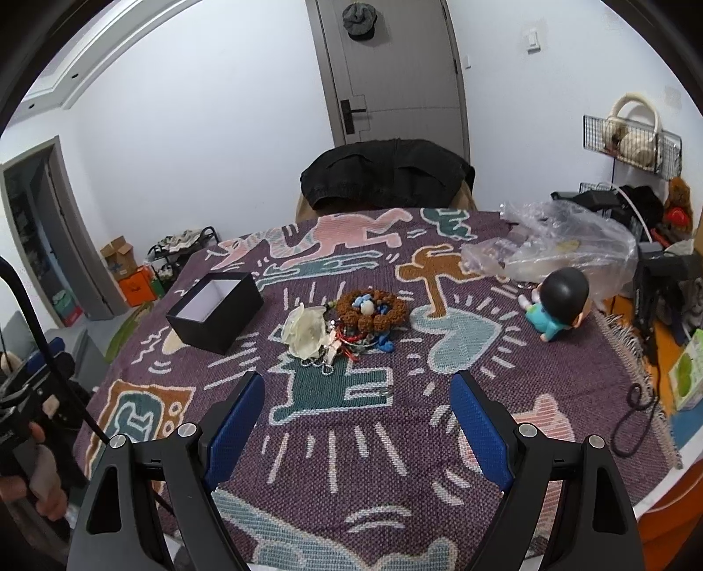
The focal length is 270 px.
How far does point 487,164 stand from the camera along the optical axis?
1321mm

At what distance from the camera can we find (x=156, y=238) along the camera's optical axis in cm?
183.7

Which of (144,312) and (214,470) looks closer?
(214,470)

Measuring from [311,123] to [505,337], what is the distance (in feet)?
5.613

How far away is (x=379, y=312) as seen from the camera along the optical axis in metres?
0.335

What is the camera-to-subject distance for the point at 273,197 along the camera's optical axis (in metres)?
1.734

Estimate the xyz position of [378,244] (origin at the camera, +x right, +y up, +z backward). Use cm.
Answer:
(4.3, 11.1, -51.1)

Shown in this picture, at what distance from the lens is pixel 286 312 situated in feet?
1.279

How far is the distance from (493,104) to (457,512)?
160.7 cm

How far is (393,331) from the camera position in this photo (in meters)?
0.325

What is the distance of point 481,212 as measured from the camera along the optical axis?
0.526 meters

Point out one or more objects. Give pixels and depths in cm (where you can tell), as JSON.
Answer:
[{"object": "brown bead bracelet", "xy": [372, 308]}, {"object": "worktop", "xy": [548, 364], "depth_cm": 23.4}, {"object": "small doll", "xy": [556, 305], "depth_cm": 23.0}, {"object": "cream fabric flower", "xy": [305, 330], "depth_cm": 31.0}, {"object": "plastic bag", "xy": [558, 245], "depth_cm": 29.4}]

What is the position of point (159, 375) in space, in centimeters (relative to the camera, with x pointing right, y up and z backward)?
(-29.8, -11.0, -32.0)

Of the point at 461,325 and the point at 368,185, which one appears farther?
the point at 368,185

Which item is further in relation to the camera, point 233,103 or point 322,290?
point 233,103

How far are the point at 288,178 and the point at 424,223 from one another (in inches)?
56.87

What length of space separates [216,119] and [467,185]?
5.502 ft

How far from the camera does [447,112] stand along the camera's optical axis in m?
1.367
